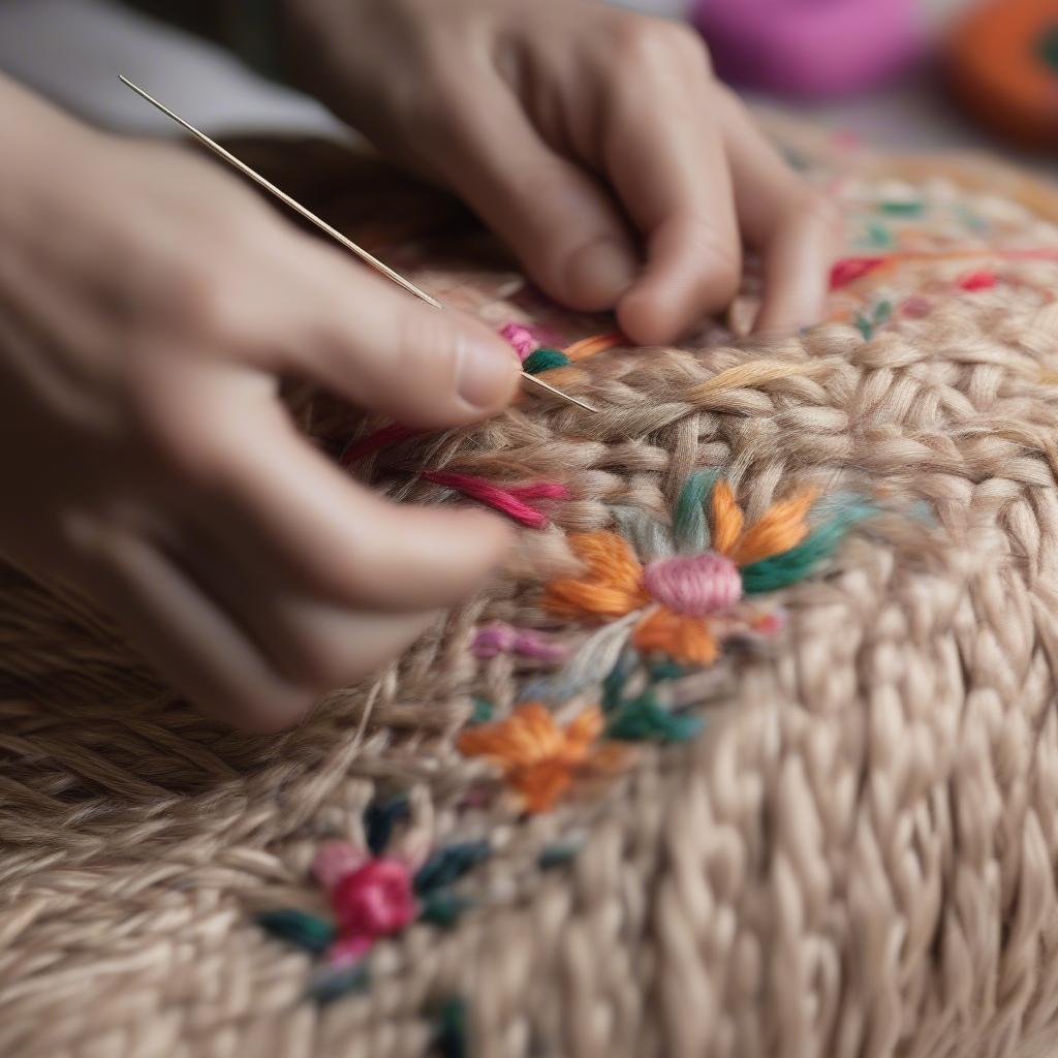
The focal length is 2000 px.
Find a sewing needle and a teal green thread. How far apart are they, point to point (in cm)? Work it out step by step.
Sewing needle: pixel (321, 226), depth ~ 40.8 cm
Teal green thread: pixel (803, 553), depth ~ 37.7 cm
Difference in the image plane ~ 11.5 cm
Depth difference = 40.8 - 37.7 = 3.1 cm
Total distance = sqrt(difference in the image plane**2 + depth difference**2) = sqrt(11.5**2 + 3.1**2) = 11.9 cm
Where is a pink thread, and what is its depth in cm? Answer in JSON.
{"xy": [501, 495], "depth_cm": 39.4}
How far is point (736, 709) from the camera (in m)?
0.36
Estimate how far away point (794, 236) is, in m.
0.47
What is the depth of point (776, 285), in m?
0.46
